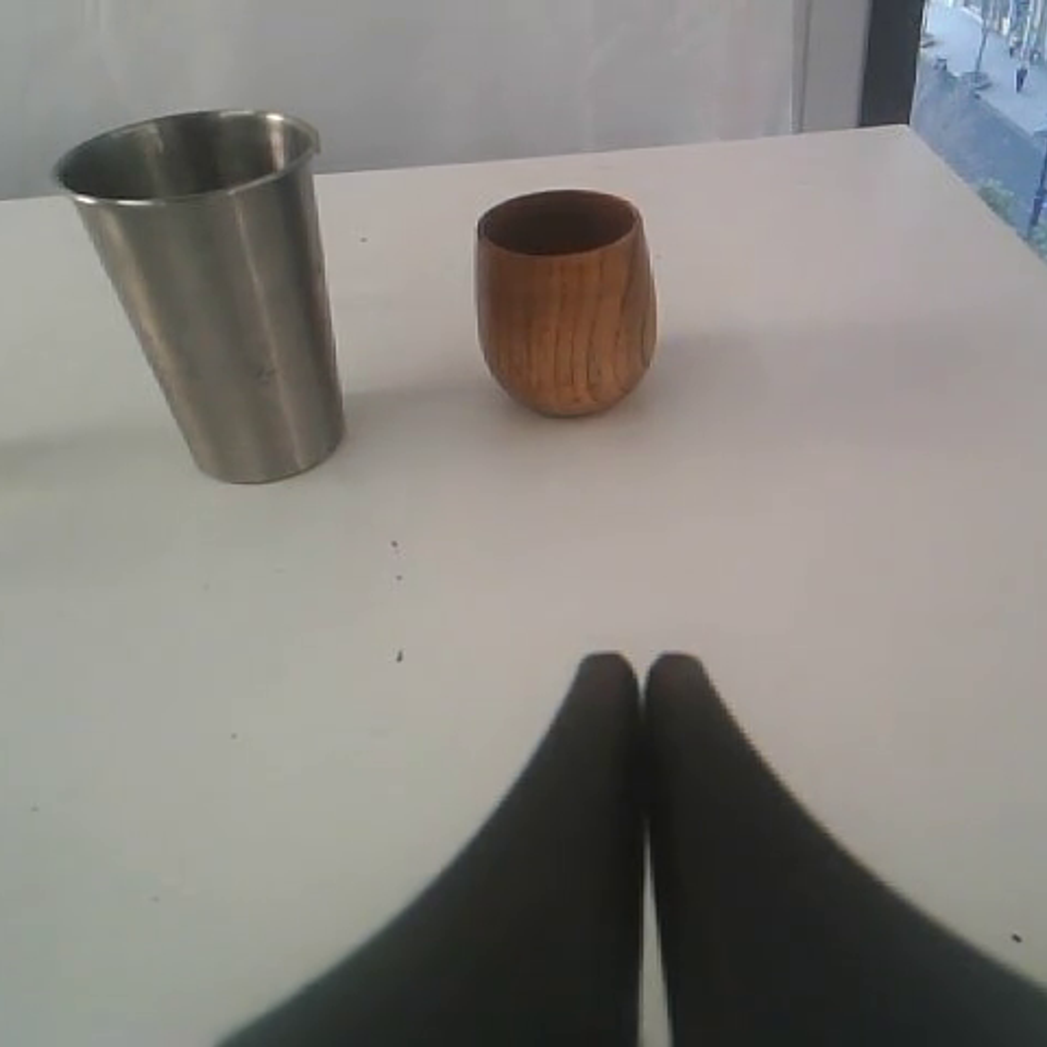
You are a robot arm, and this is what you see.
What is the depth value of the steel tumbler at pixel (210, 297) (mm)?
roughly 382 millimetres
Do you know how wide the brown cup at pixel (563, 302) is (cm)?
roughly 7.7 centimetres
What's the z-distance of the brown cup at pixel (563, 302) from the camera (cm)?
roughly 43.2 centimetres
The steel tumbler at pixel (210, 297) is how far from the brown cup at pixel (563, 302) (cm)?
roughly 13.3 centimetres
